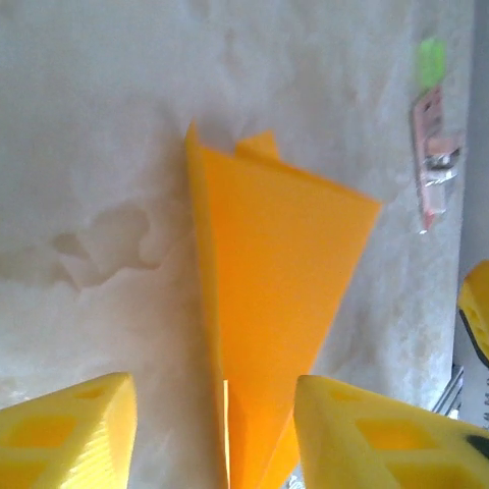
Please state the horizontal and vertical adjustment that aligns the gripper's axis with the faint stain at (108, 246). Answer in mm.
Left 39 mm, up 9 mm.
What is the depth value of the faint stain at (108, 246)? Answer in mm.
144 mm.
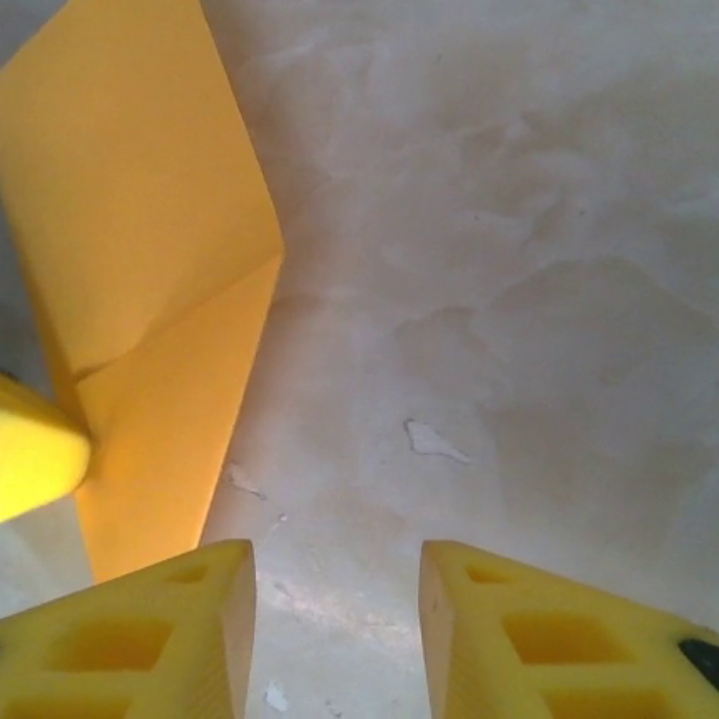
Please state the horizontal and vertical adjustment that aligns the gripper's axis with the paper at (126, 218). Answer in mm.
Left 58 mm, up 20 mm.
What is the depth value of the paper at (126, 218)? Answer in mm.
182 mm.
